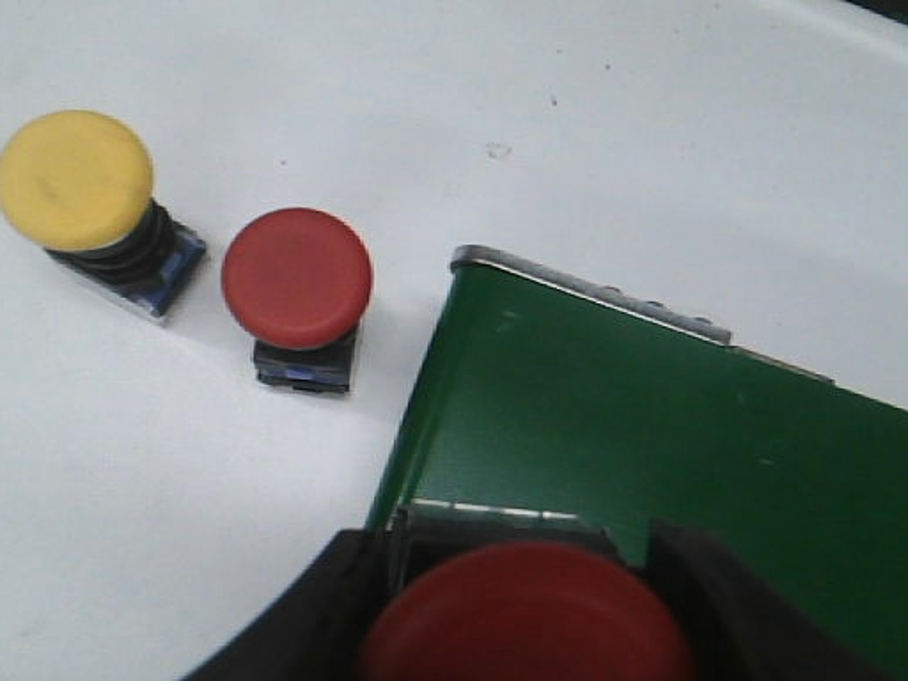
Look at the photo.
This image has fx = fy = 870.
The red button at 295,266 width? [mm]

38 millimeters

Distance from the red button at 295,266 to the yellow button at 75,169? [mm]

61 millimeters

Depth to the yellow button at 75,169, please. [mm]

225 millimeters

